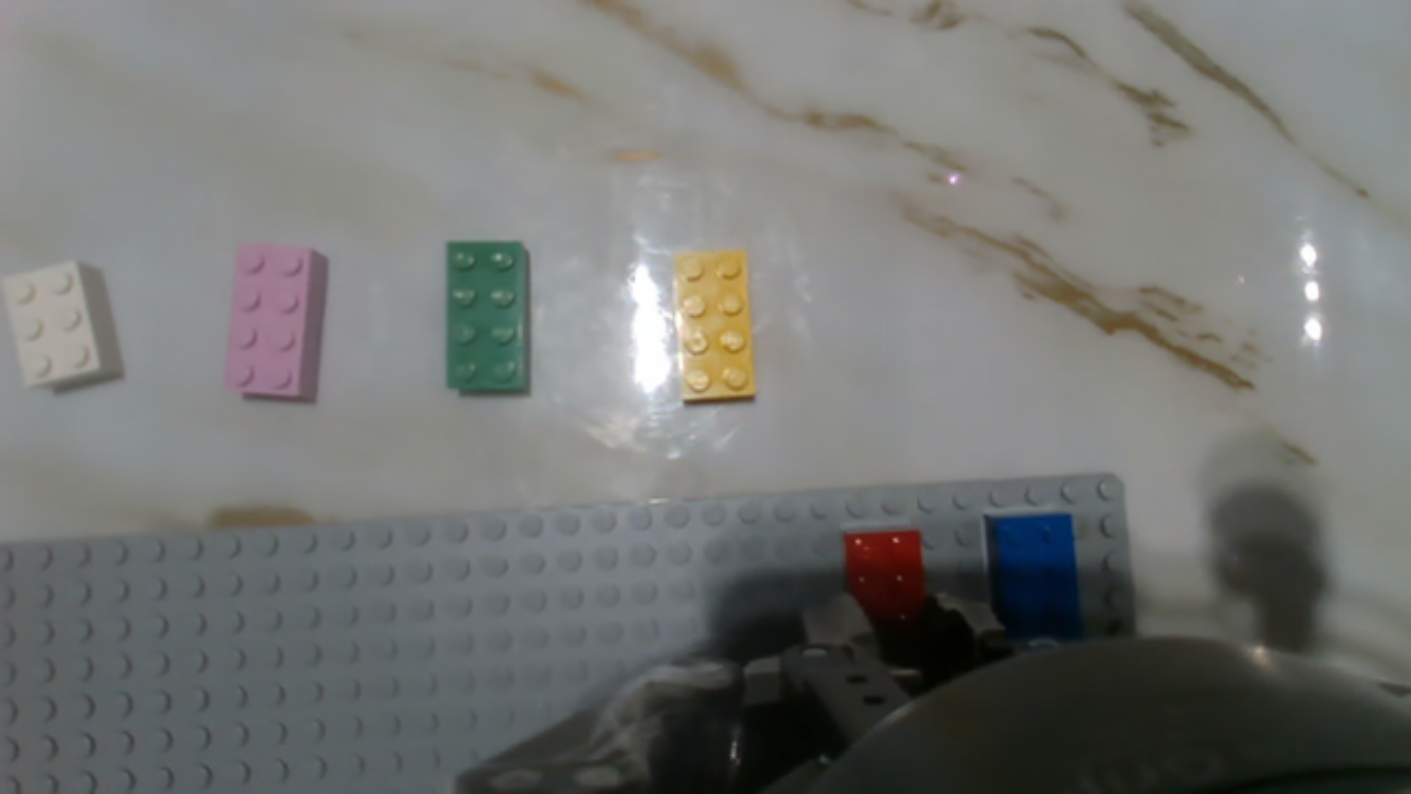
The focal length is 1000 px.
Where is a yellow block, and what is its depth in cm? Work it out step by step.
Position in the image: (715, 325)
Opposite edges: (710, 253), (719, 400)
Size in the image = √((719 - 710)² + (400 - 253)²) = 147 px
Real size ≈ 3.2 cm
Depth = focal length × real size / size in the image = 1000 × 3.2 / 147 = 21.8 cm
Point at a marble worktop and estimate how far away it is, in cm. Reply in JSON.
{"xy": [927, 133], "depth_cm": 22.8}
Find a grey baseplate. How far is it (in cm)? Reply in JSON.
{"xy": [331, 640], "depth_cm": 21.3}
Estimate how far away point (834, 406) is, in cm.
22.3
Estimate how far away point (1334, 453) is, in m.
0.226
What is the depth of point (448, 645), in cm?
21.3
